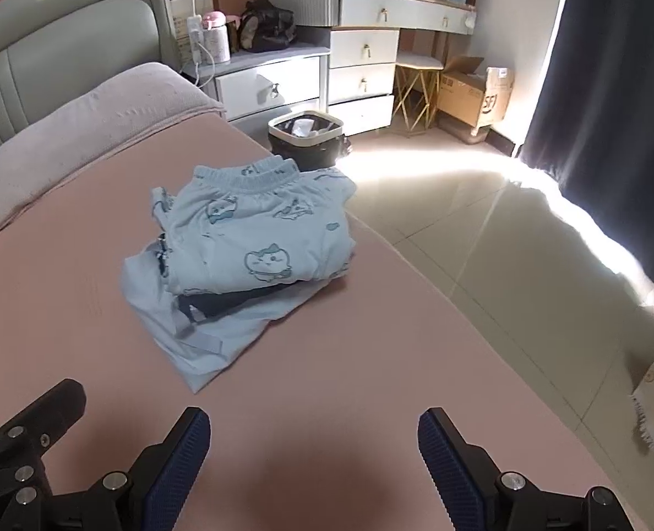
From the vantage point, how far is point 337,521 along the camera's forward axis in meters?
0.23

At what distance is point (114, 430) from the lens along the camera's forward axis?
275mm

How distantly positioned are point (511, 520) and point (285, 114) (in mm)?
1258

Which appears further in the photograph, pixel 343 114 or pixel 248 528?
pixel 343 114

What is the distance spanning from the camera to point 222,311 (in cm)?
31.6

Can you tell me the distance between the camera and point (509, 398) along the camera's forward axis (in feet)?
0.99

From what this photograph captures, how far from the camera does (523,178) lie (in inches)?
57.64

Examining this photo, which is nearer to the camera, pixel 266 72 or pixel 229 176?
pixel 229 176

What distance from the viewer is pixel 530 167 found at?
1.45 metres

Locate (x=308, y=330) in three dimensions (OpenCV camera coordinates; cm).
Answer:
(-1.9, 6.8, 35.1)

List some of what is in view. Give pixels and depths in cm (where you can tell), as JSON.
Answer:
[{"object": "floor", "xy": [483, 225], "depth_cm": 119.5}, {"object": "dark curtain", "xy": [648, 76]}]

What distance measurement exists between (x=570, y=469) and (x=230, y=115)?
118.8 centimetres

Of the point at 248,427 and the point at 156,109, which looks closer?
the point at 248,427

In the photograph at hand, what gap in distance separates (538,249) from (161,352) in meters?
1.30

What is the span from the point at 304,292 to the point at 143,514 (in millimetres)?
305

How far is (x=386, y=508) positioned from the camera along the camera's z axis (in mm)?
240

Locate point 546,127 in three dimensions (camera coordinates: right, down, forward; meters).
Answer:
(1.021, -0.699, 1.272)

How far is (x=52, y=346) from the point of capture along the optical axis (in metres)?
0.34
